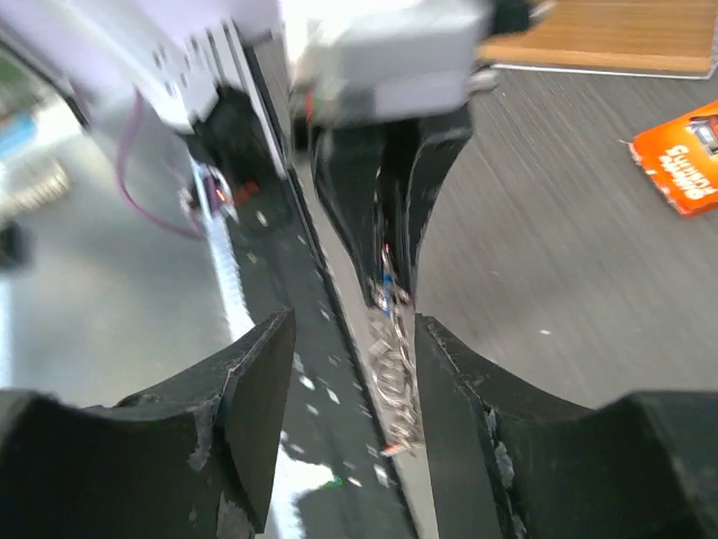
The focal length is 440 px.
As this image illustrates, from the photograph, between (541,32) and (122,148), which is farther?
(122,148)

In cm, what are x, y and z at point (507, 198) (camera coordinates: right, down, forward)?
(17.0, -8.2, 50.7)

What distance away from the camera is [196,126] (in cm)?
46.3

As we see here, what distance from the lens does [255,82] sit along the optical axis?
0.68 meters

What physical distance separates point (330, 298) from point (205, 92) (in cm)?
26.2

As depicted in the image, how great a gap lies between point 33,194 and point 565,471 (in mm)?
870

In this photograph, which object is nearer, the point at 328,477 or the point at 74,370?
the point at 328,477

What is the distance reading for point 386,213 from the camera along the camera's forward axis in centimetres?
20.7

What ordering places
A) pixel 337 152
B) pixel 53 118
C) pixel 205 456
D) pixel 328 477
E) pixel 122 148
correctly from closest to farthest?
pixel 205 456 → pixel 337 152 → pixel 328 477 → pixel 122 148 → pixel 53 118

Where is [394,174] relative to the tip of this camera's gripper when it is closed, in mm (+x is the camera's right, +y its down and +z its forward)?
(18, -59, 43)

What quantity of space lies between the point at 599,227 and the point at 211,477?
49.4cm

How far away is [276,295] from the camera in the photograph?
53.8 cm

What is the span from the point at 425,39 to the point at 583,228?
434 millimetres

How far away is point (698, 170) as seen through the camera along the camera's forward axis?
0.44 m

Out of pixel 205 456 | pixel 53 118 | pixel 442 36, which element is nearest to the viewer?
pixel 205 456

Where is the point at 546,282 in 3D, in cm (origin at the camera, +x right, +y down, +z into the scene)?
(19.7, 1.4, 46.4)

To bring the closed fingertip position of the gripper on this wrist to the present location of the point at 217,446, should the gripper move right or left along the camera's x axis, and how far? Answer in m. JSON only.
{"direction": "left", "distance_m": 0.020}

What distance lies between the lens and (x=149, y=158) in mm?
677

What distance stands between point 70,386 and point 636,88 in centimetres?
79.7

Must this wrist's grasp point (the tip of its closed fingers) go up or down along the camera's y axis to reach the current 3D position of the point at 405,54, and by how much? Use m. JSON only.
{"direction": "up", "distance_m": 0.069}

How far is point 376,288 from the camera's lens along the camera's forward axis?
234 mm

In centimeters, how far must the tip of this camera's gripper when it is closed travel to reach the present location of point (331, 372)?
35.5

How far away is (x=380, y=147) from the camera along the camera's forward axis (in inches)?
6.29

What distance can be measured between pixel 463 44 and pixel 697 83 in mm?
550

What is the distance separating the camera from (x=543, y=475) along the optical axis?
54 millimetres

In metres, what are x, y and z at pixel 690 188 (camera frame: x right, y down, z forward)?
(0.331, -0.081, 0.436)

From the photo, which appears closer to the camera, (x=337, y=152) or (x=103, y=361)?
(x=337, y=152)
